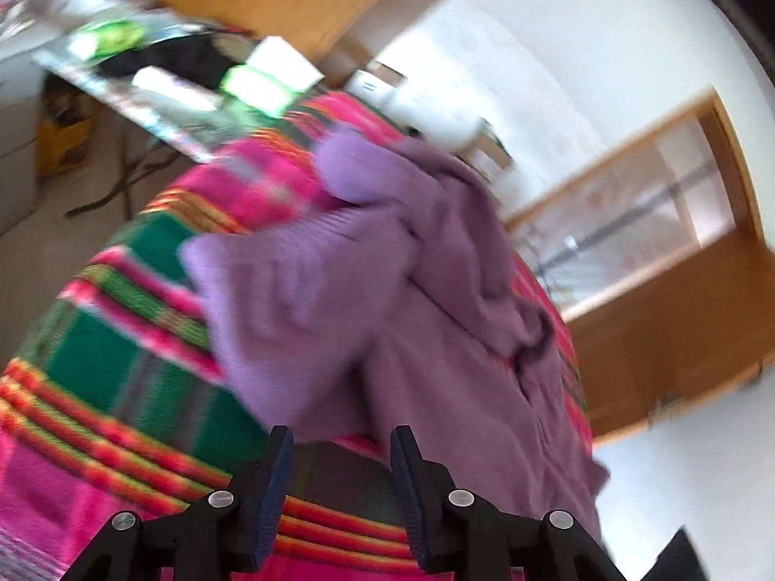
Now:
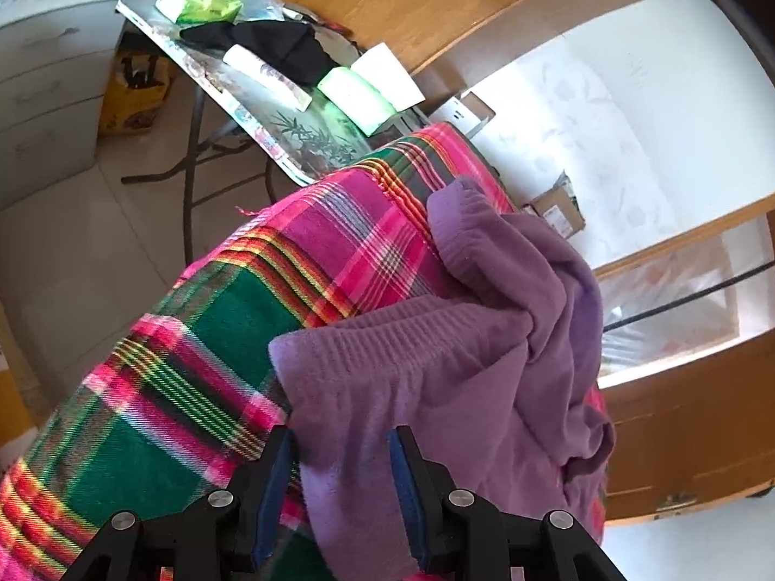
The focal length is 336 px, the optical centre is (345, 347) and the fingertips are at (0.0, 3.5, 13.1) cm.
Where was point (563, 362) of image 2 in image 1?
[454, 244]
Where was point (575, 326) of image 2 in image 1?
[473, 225]
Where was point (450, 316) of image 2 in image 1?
[331, 220]
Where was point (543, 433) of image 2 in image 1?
[465, 318]
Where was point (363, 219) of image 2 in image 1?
[258, 171]
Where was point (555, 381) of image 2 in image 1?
[454, 263]
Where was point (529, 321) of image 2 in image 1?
[403, 210]
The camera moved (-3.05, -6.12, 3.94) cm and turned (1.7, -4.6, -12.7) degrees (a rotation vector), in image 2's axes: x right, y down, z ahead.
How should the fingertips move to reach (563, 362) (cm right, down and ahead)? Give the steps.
In image 1: (454, 244)
Lens distortion: too large to triangulate
Estimated depth ≈ 20.8 cm
Right of the camera ≈ 15.9 cm
Down from the camera ≈ 1.1 cm
Offset = (right, down, depth) − fingertips = (15.9, 1.1, 20.8) − (0.0, 3.5, 13.1) = (15.9, -2.4, 7.7) cm
Would closing now pinch that exact spot? no
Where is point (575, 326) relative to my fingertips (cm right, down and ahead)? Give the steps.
In image 1: (473, 225)
Lens distortion: too large to triangulate
Estimated depth ≈ 22.7 cm
Right of the camera ≈ 18.8 cm
Down from the camera ≈ -1.7 cm
Offset = (right, down, depth) − fingertips = (18.8, -1.7, 22.7) − (0.0, 3.5, 13.1) = (18.8, -5.2, 9.6) cm
Would closing now pinch that exact spot? no
